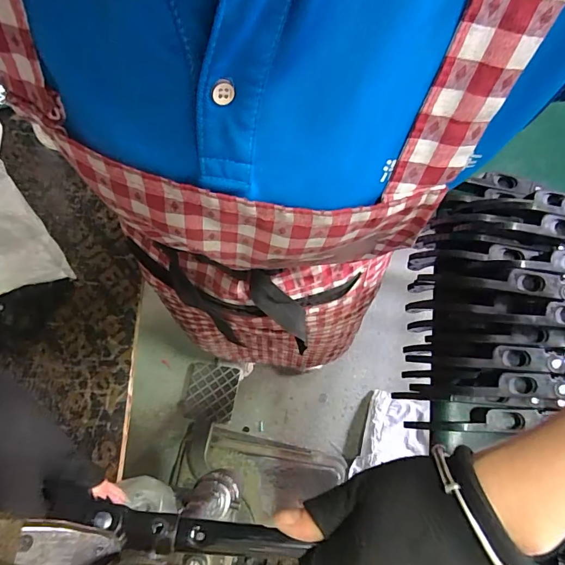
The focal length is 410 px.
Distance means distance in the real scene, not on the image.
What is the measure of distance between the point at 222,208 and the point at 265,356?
65.4 centimetres

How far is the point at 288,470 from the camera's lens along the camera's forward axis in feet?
3.563

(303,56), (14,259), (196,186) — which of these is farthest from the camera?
(14,259)

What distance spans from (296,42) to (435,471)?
222 mm

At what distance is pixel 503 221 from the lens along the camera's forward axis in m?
0.478

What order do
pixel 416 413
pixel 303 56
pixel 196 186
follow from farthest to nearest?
pixel 416 413 > pixel 196 186 > pixel 303 56

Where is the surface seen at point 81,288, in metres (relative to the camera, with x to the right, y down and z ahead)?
(-0.282, 0.008, 0.569)

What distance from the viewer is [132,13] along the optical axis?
168 millimetres

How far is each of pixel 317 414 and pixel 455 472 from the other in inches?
40.05

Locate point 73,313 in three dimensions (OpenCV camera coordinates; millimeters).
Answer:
(-289, 43, 562)

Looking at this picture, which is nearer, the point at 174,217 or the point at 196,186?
the point at 196,186

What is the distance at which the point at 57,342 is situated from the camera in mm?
554

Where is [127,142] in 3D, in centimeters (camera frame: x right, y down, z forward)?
(-7.7, -6.9, 20.2)

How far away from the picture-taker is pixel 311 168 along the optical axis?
0.644 feet

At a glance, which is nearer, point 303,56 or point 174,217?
point 303,56

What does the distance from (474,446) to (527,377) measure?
0.101m

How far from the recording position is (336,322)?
566mm

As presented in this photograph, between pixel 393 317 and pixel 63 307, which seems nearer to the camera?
pixel 63 307

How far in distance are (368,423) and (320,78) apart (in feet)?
3.695

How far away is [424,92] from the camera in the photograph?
0.563 feet

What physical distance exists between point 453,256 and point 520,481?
1.079 ft

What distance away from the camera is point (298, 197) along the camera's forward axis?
20.6cm

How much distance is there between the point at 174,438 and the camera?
3.939 ft
